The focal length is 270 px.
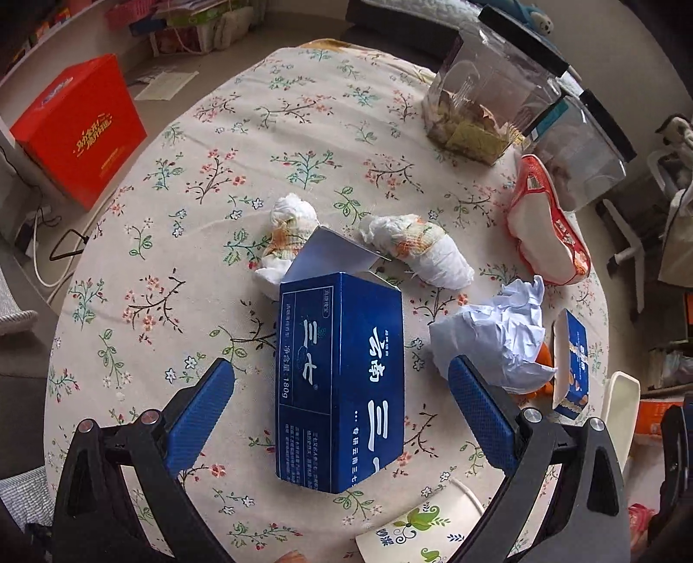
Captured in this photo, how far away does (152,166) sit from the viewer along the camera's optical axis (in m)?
0.182

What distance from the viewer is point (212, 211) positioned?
0.180 metres

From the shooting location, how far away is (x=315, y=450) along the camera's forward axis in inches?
4.25

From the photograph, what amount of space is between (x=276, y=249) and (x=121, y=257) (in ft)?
0.436

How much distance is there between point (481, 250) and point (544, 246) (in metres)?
0.062

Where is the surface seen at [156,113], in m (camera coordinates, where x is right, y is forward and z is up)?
(-0.530, 0.506, 0.498)

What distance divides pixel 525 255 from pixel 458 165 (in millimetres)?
114

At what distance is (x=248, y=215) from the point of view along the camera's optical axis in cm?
18.4

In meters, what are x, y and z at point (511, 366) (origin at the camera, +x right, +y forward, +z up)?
(0.095, 0.122, -0.044)

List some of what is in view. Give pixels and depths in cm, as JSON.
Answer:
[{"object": "dark blue carton", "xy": [342, 381], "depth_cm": 11.1}, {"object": "crumpled white paper", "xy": [498, 334], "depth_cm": 12.5}, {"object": "desk", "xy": [182, 182], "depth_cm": 18.3}]

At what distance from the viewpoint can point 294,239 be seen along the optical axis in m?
0.153

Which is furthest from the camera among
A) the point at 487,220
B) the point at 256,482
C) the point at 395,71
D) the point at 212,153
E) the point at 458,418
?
the point at 395,71

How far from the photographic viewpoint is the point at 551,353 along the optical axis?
0.658 ft

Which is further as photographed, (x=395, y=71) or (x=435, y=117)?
(x=395, y=71)

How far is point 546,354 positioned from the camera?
0.176 meters

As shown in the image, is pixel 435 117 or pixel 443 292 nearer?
pixel 443 292

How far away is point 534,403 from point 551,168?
0.252m

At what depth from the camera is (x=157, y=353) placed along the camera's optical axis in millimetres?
147
